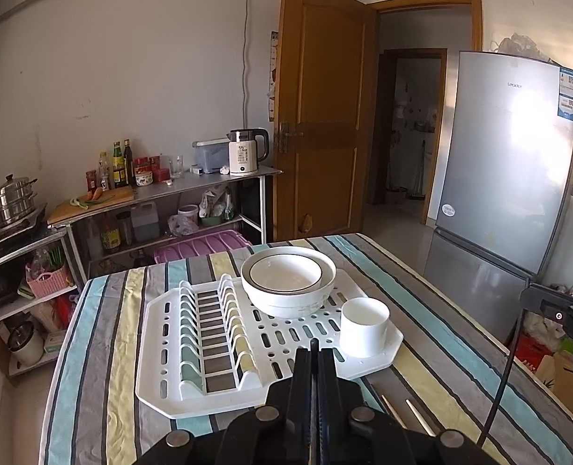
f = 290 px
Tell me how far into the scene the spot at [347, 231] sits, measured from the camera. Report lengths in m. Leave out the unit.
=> 2.200
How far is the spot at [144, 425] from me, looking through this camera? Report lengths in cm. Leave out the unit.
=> 26.8
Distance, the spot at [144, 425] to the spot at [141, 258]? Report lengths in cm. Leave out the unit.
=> 148.7
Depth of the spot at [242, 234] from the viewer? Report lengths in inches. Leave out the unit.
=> 74.4
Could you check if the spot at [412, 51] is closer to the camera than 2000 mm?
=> No.
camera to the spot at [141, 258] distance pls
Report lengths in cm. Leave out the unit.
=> 158.2
